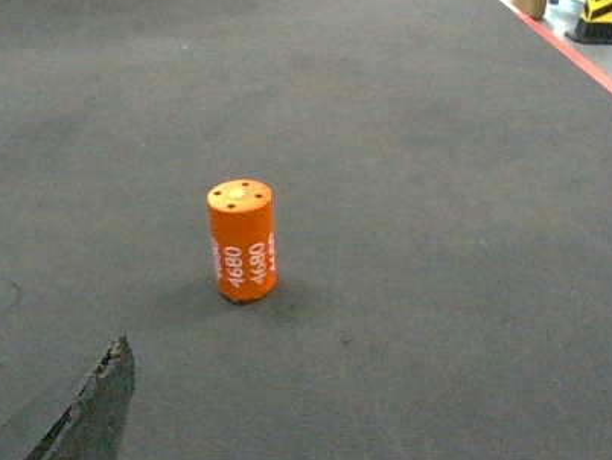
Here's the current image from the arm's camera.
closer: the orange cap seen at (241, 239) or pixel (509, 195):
orange cap seen at (241, 239)
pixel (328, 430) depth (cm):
35.1
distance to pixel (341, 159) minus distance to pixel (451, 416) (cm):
29.8
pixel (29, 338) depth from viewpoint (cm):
42.2
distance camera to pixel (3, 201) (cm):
58.4
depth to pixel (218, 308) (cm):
44.2
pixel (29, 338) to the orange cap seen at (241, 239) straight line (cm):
15.8
